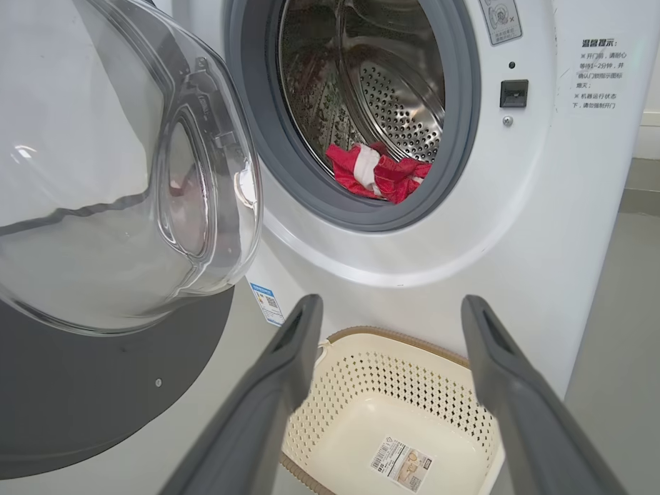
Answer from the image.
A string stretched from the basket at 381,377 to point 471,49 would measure 19.4 inches.
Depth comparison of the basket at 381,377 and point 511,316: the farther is the basket at 381,377.
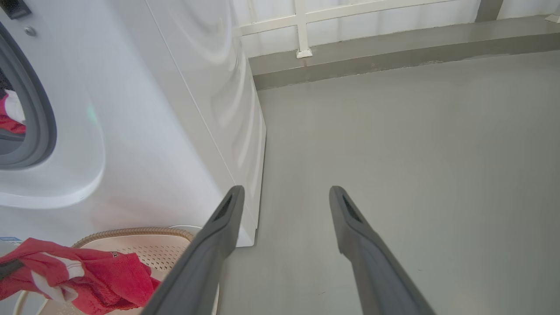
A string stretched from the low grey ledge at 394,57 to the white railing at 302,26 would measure 17.4 inches.
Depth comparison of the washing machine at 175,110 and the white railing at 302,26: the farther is the white railing.
